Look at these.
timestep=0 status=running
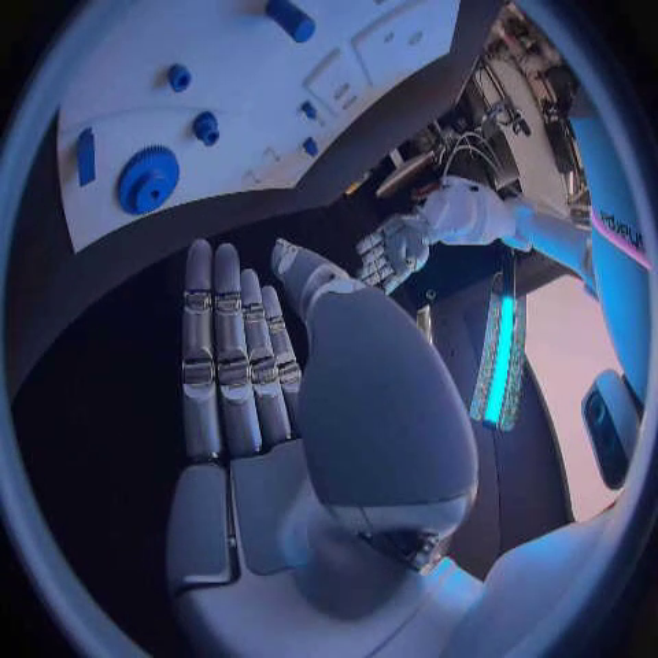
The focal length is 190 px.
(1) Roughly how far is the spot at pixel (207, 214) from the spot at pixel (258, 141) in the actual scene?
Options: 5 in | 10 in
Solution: 5 in
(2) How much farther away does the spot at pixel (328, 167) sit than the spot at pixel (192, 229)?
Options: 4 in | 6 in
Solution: 6 in
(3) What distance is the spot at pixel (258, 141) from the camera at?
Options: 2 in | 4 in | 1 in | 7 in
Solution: 7 in
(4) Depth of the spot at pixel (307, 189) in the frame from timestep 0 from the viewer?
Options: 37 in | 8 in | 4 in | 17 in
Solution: 17 in
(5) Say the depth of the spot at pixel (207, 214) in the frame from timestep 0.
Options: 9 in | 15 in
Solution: 9 in
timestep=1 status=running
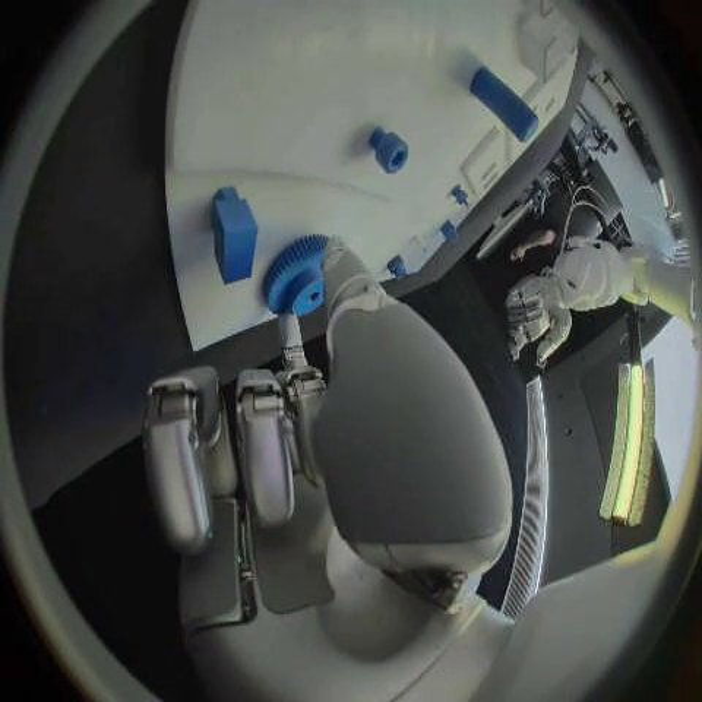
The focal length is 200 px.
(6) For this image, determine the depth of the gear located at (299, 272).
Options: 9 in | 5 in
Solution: 5 in
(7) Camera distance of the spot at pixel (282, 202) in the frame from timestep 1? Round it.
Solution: 3 in
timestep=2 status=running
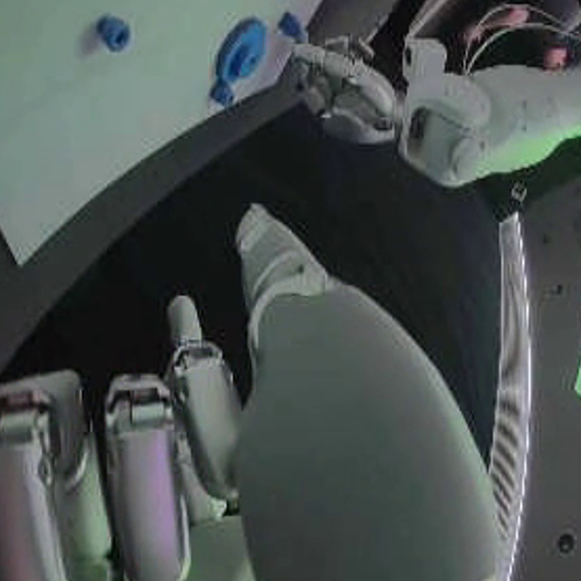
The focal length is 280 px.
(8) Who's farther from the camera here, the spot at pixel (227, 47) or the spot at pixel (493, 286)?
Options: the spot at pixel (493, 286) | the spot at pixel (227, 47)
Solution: the spot at pixel (493, 286)
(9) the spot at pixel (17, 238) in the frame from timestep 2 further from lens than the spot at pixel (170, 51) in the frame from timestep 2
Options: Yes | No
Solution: No
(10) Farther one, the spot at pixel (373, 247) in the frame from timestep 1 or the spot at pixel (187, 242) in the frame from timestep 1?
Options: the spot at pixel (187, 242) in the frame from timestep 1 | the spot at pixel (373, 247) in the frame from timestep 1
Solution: the spot at pixel (373, 247) in the frame from timestep 1
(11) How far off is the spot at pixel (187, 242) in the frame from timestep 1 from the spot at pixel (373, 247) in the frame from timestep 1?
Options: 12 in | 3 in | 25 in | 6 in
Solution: 6 in
